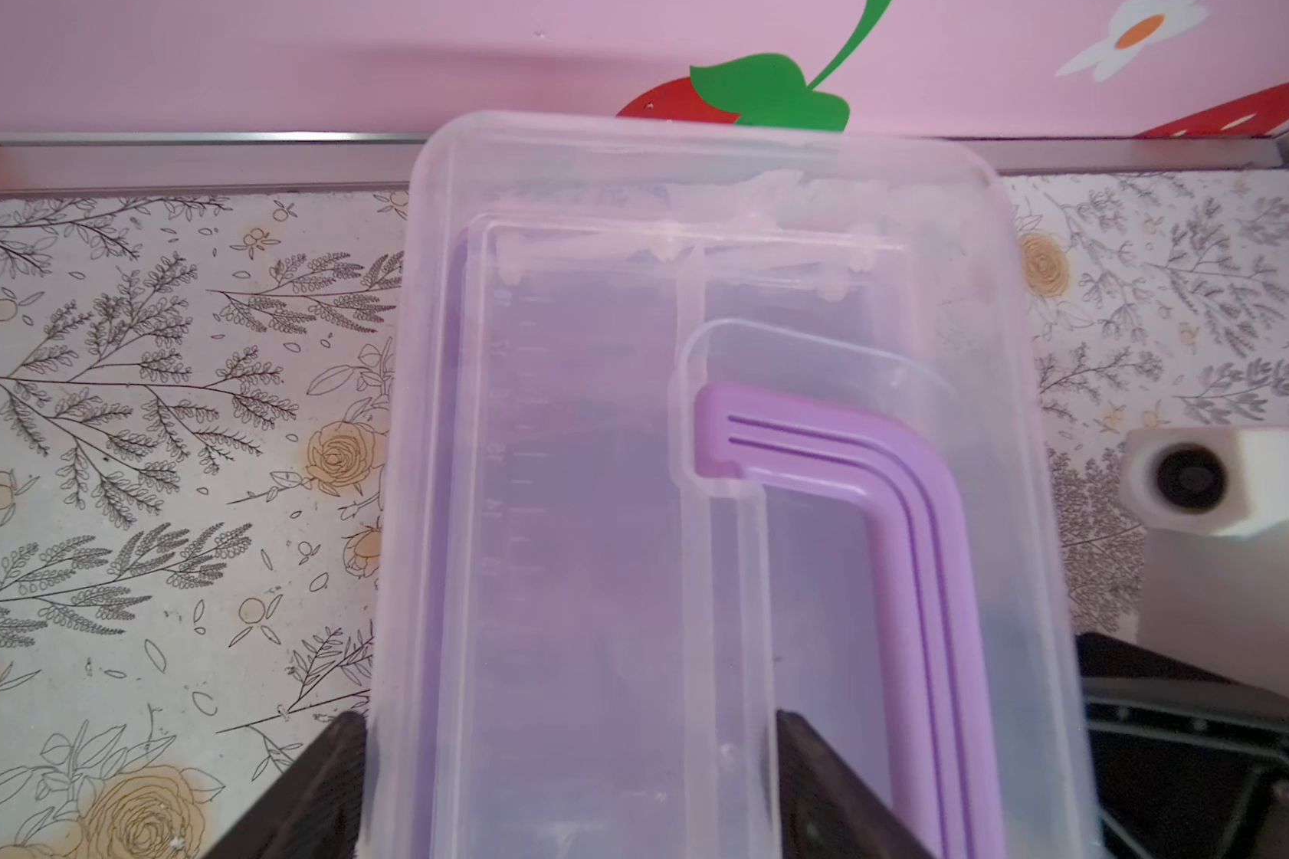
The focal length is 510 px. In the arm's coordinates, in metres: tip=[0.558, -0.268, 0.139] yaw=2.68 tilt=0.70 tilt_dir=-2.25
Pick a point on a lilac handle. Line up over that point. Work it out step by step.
Lilac handle: pixel (769, 437)
Where the gripper would land: (510, 645)
Error right in the image ≈ 0.032 m
Error up in the image ≈ 0.050 m
Image right, in the arm's axes = (cos(yaw), sin(yaw)) = (cos(2.68), sin(2.68)) = (-0.895, 0.445)
Image up, in the arm's axes = (-sin(yaw), cos(yaw)) = (-0.445, -0.895)
Move = error right · image right + error up · image up = 0.032 · (-0.895, 0.445) + 0.050 · (-0.445, -0.895) = (-0.051, -0.031) m
New position = tip + move = (0.558, -0.268) + (-0.051, -0.031) = (0.507, -0.299) m
Distance to move = √((-0.051)² + (-0.031)²) = 0.060 m
Already lined up (within 0.02 m)? 0.060 ≥ 0.02, so no
